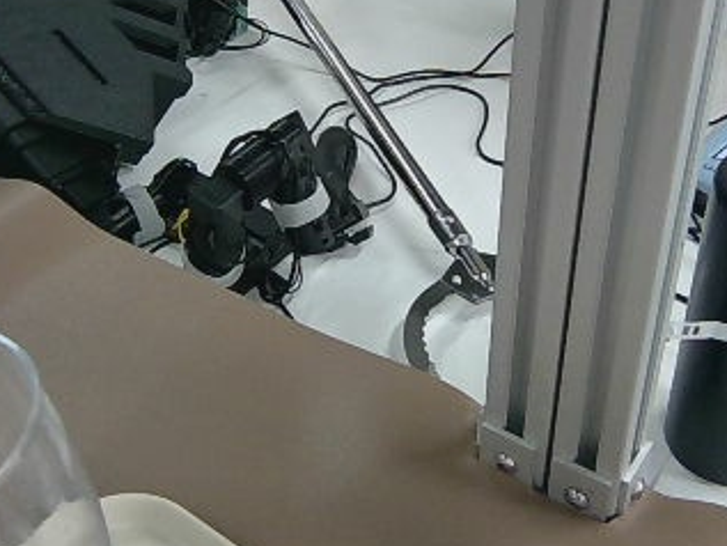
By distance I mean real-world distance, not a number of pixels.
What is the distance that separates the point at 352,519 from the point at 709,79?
22.8 centimetres

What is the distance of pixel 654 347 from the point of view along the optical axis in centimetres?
39.7

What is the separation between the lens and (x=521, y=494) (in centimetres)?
45.0

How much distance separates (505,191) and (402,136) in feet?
1.726

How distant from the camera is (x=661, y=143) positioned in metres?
0.332

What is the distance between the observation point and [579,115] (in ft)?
1.124

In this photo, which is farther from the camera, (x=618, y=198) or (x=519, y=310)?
(x=519, y=310)

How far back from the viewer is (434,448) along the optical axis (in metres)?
0.470

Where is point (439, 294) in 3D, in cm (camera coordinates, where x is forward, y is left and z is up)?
(70.4, -5.0, -1.4)

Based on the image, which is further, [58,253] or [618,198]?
[58,253]

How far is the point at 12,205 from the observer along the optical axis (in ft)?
2.043

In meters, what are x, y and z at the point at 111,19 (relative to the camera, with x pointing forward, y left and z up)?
(0.775, 0.187, 0.187)

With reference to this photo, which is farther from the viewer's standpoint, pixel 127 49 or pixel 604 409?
pixel 127 49

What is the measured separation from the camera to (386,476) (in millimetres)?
460

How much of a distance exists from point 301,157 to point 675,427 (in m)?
0.274

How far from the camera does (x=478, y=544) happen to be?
431 millimetres

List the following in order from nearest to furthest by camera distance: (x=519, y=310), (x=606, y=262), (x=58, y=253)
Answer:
(x=606, y=262), (x=519, y=310), (x=58, y=253)

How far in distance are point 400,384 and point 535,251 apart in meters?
0.137

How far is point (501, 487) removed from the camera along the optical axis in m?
0.452

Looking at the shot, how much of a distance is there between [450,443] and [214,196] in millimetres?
237

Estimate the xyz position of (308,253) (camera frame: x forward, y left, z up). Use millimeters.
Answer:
(696, 36, 13)

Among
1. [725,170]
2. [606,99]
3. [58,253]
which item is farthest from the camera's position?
[58,253]

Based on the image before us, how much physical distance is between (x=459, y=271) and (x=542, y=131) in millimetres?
360
